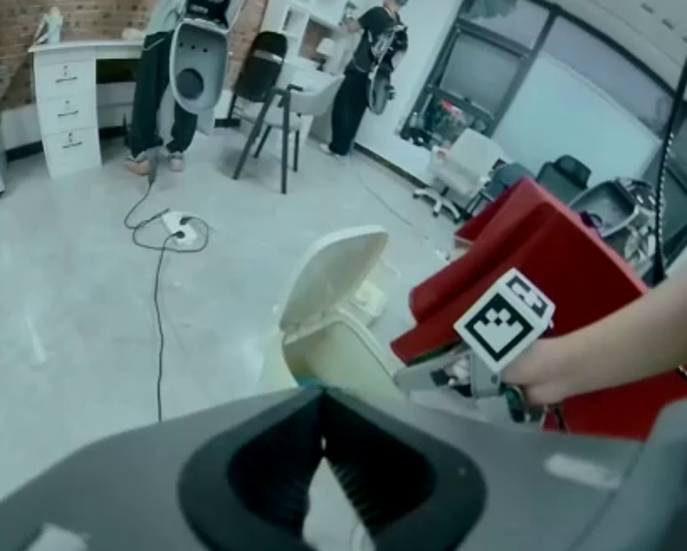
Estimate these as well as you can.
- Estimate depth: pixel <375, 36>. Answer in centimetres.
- The depth is 165.4 centimetres.
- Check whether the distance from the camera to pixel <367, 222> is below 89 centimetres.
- No.
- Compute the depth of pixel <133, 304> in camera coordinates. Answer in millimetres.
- I'd say 711 millimetres.
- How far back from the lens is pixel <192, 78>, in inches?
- About 34.2 inches.
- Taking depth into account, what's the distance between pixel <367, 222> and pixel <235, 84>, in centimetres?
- That's roughly 181.1 centimetres.
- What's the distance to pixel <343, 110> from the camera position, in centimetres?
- Approximately 213.3 centimetres.
